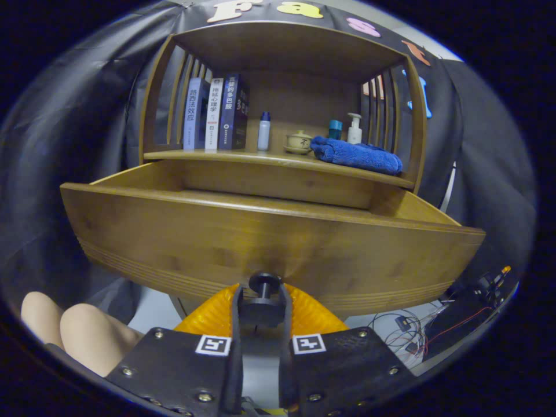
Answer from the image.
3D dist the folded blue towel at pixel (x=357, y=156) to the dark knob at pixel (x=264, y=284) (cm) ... 31.4
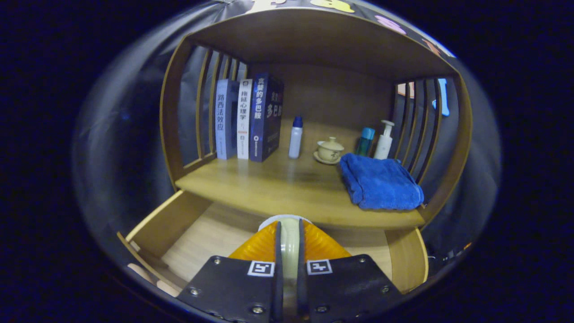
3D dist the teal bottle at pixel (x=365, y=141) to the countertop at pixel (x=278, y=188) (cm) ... 30.8
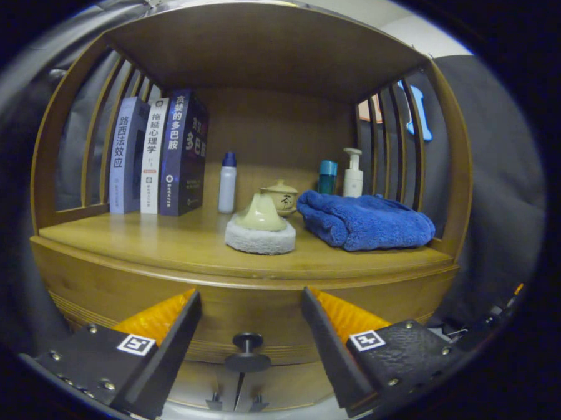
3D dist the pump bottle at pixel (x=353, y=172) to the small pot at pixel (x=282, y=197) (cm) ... 18.7
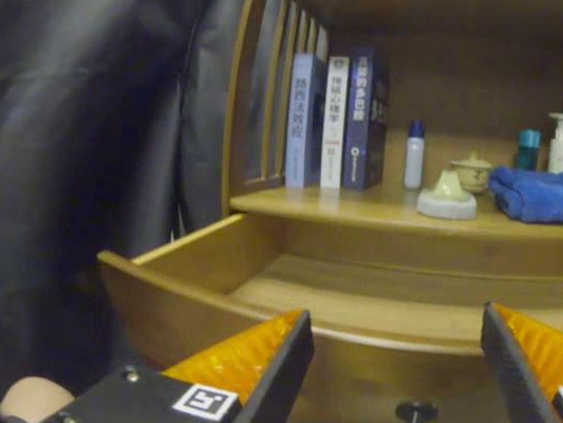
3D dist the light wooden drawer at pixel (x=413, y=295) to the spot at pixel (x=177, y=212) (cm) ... 62.2
